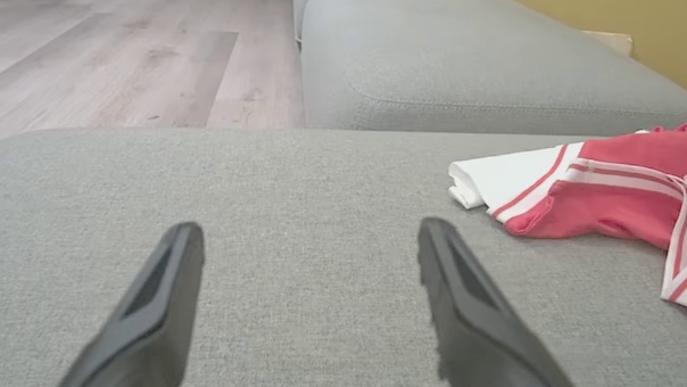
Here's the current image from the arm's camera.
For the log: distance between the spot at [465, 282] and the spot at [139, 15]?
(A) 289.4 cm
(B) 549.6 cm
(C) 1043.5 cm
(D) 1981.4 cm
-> A
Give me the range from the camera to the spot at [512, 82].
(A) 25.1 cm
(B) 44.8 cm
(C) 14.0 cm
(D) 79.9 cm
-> D
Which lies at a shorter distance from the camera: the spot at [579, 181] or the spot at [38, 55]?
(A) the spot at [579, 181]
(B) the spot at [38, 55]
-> A
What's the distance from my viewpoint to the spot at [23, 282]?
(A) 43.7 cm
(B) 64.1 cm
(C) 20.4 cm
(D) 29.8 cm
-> D
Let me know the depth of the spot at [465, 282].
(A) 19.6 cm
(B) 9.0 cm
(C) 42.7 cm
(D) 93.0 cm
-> B
